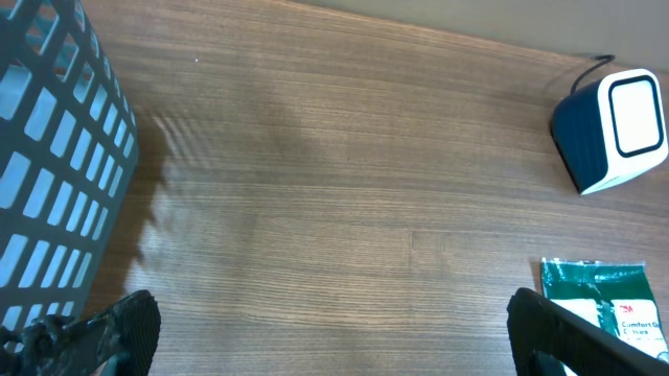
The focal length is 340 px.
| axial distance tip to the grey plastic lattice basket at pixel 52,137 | 12.2cm |
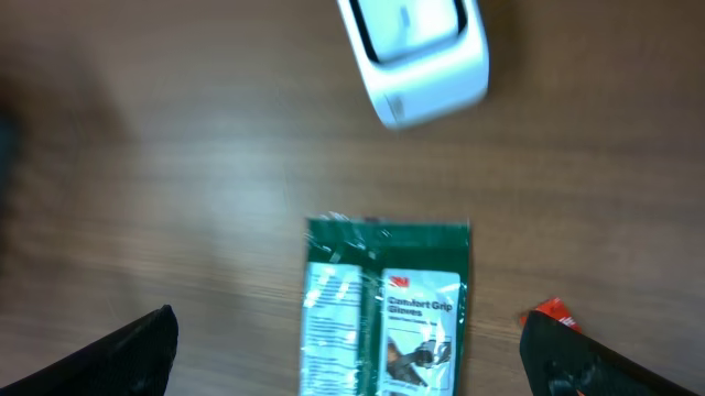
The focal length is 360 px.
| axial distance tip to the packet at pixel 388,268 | 17.2cm |
